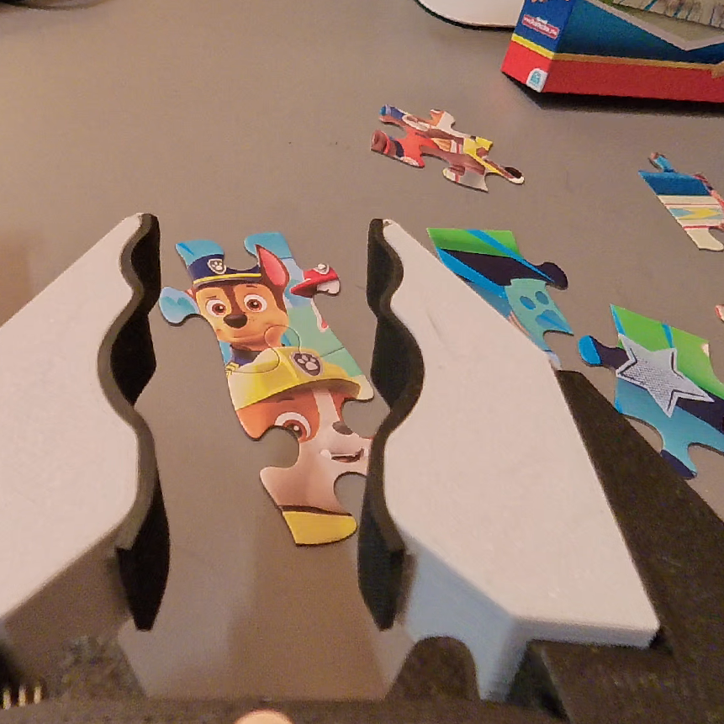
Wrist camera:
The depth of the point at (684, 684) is 6.6 cm.
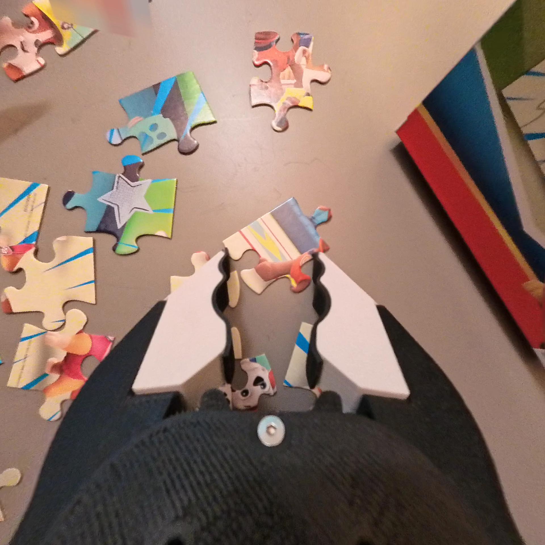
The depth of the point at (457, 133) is 12.6 cm.
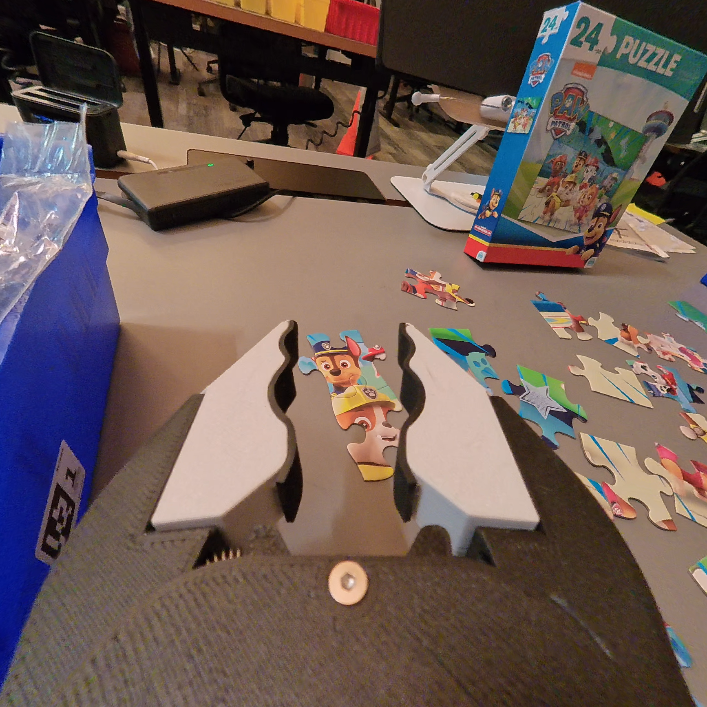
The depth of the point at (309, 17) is 122.6 cm.
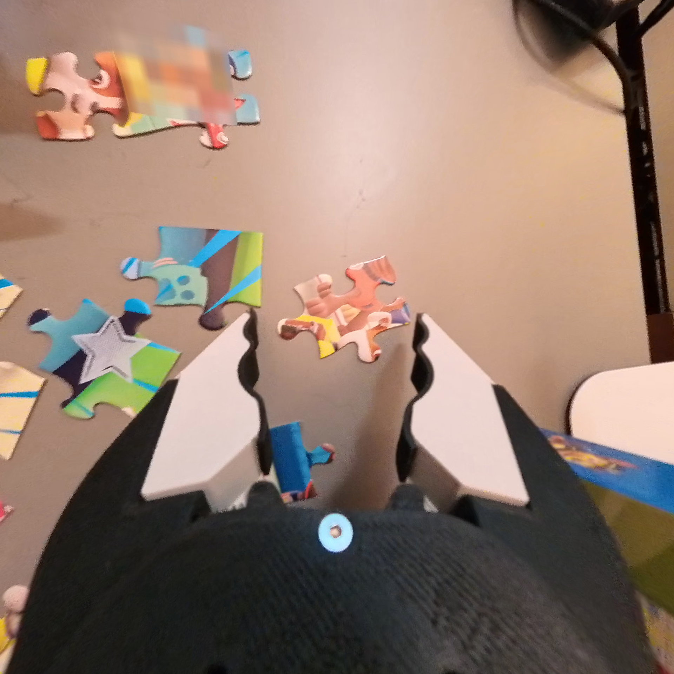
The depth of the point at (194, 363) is 9.5 cm.
